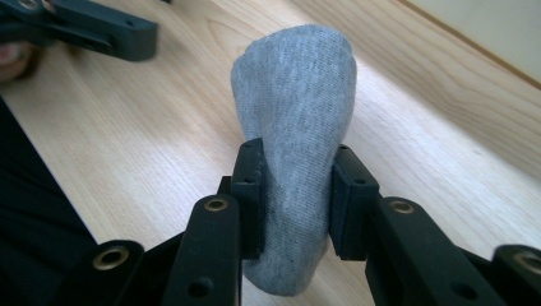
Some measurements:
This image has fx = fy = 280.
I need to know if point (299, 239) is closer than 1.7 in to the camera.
No
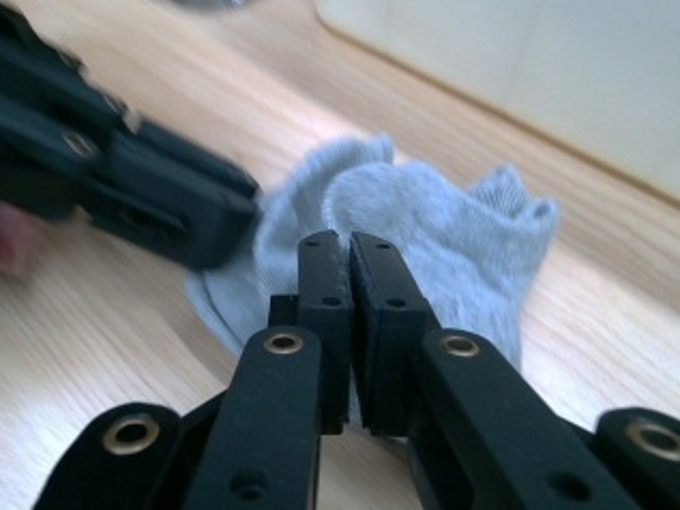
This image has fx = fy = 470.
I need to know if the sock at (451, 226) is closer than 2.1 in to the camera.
No
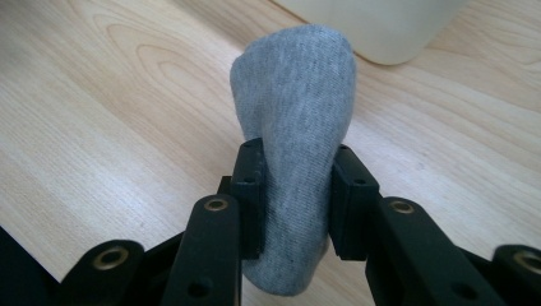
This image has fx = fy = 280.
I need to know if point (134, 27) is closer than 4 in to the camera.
No
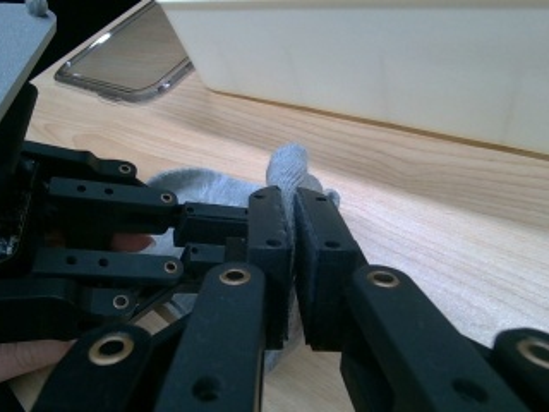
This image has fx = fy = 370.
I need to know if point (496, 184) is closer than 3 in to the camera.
No
